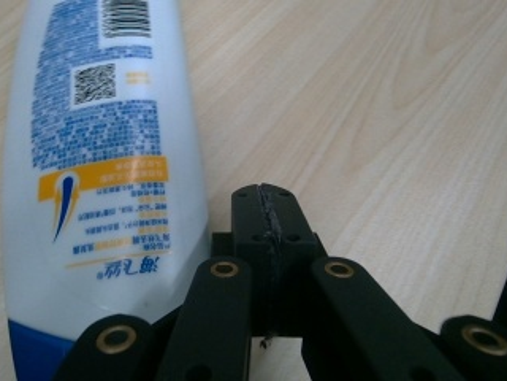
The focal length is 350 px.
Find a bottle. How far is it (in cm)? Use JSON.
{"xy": [105, 205], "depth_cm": 9.2}
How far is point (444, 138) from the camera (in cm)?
15.2
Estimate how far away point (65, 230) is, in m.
0.092
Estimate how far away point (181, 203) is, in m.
0.098
